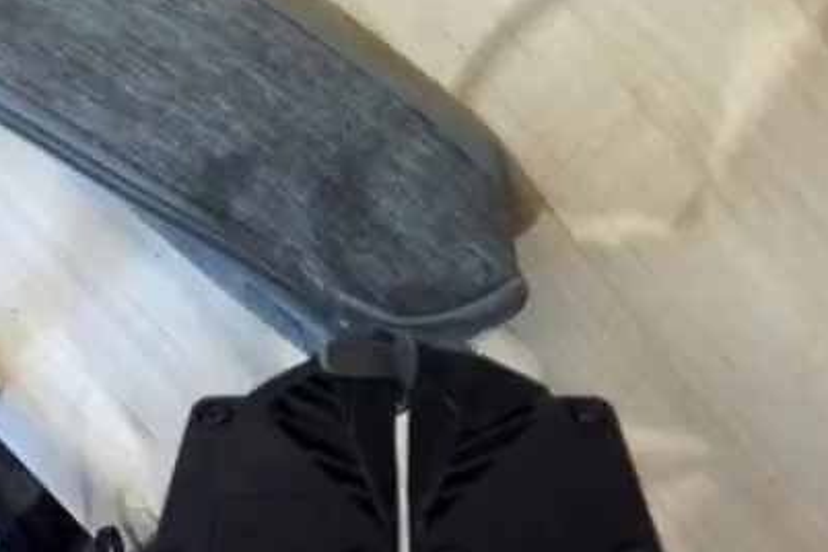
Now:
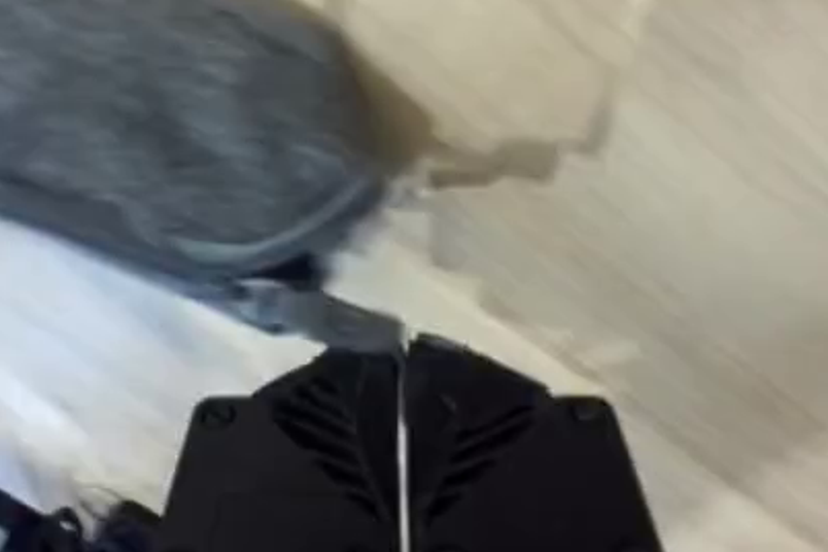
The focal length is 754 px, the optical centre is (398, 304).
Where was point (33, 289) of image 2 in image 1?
[146, 310]
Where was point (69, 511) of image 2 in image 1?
[114, 534]
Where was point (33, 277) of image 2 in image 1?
[150, 299]
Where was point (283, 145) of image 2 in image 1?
[442, 234]
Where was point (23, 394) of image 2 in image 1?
[102, 405]
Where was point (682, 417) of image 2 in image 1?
out of view
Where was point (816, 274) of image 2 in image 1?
out of view
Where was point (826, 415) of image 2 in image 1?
out of view
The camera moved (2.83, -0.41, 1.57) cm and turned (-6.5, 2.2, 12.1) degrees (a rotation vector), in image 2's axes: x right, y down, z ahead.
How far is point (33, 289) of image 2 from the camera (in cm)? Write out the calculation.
In image 1: (146, 310)
Lens distortion: small
With the camera's turn undone = (146, 310) rotated by (6.5, -2.2, -12.1) degrees = (111, 281)
Shift in x = 111 - 33 = 78 px
Pixels from centre = 111 - 398 = -287 px
Depth = (focal length × move right - pixels from centre × move ahead) / shift = (754 × 2.83 - (-287) × 1.57) / 78 = (2133.82 - (-450.59)) / 78 = 2584.41 / 78 = 33.1 cm
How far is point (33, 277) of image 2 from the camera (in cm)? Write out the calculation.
In image 1: (150, 299)
Lens distortion: small
With the camera's turn undone = (150, 299) rotated by (6.5, -2.2, -12.1) degrees = (112, 269)
Shift in x = 112 - 33 = 79 px
Pixels from centre = 112 - 398 = -286 px
Depth = (focal length × move right - pixels from centre × move ahead) / shift = (754 × 2.83 - (-286) × 1.57) / 79 = (2133.82 - (-449.02)) / 79 = 2582.84 / 79 = 32.7 cm
